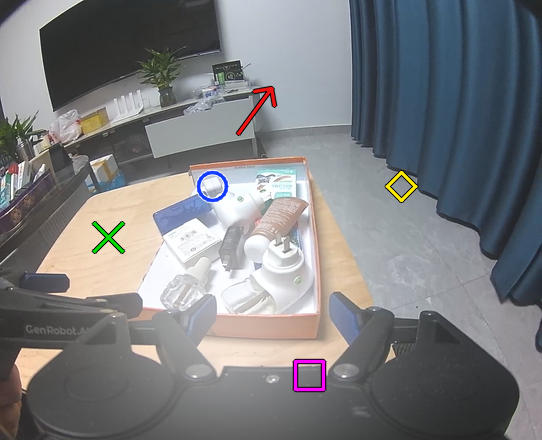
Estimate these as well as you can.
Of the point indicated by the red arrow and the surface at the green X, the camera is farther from the point indicated by the red arrow.
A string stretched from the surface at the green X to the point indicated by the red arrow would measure 156.1 cm.
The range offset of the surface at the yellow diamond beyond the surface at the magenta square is 109.6 cm.
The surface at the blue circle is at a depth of 39.5 cm.
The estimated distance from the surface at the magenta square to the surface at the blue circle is 37.5 cm.
